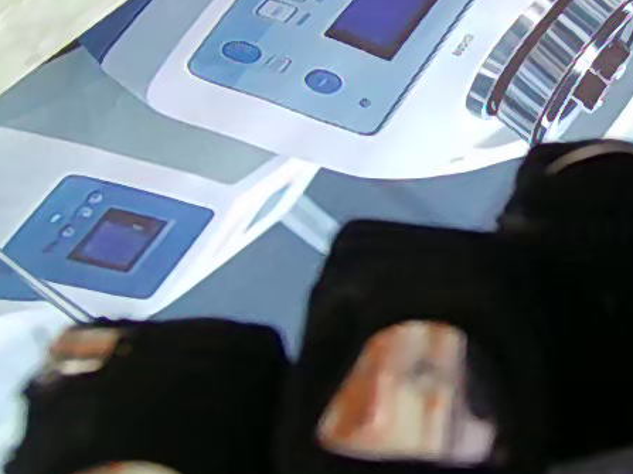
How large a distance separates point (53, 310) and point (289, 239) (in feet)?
0.56

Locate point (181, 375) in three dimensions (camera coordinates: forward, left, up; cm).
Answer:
(7.4, 1.1, -1.2)

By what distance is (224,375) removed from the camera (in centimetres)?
7.4

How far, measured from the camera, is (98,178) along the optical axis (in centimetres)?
63.6

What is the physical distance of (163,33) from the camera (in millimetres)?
682

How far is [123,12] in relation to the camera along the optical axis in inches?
26.72

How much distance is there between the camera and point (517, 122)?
29.78 inches

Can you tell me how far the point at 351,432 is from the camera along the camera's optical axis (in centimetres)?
6.3

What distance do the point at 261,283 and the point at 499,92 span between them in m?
0.31

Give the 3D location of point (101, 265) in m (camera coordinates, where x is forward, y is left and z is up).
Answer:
(0.620, 0.145, -0.019)

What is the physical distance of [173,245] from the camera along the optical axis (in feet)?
2.09

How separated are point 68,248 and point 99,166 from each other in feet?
0.22

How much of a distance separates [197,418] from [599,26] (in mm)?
870

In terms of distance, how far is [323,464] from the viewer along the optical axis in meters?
0.06

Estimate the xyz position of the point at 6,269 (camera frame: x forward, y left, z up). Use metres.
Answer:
(0.603, 0.200, -0.021)

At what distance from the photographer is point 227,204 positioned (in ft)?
2.15

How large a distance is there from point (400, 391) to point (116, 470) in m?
0.02

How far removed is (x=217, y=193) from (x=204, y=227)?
3.0 centimetres
